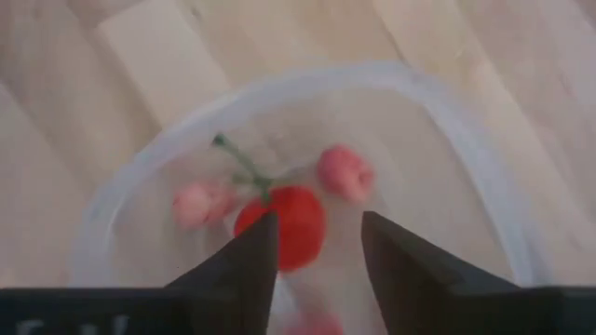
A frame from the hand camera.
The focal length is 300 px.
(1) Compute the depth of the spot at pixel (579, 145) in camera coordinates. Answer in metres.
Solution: 0.189 m
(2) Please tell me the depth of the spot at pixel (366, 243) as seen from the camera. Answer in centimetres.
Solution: 9.9 cm
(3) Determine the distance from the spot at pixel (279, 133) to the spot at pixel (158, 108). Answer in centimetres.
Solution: 6.5 cm
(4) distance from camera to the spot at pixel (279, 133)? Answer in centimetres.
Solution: 16.5 cm
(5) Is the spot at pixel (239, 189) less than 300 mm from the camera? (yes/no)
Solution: yes
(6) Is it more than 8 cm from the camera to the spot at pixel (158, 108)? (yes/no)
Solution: yes
